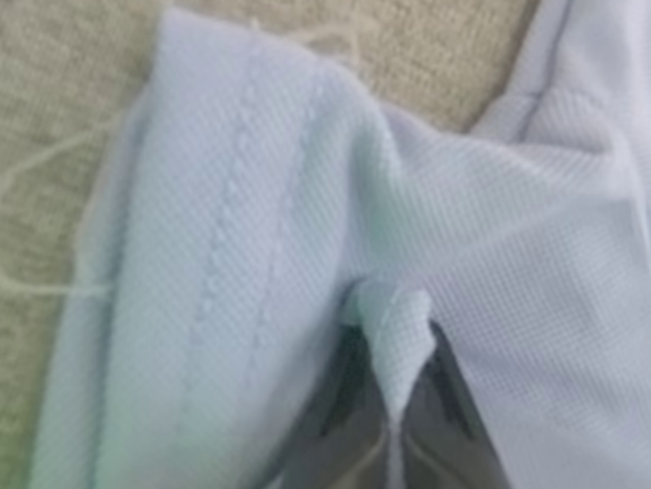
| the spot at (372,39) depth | 92 millimetres |
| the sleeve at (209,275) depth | 84 millimetres |
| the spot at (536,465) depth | 100 millimetres |
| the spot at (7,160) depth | 77 millimetres |
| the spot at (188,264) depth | 83 millimetres |
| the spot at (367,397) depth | 86 millimetres |
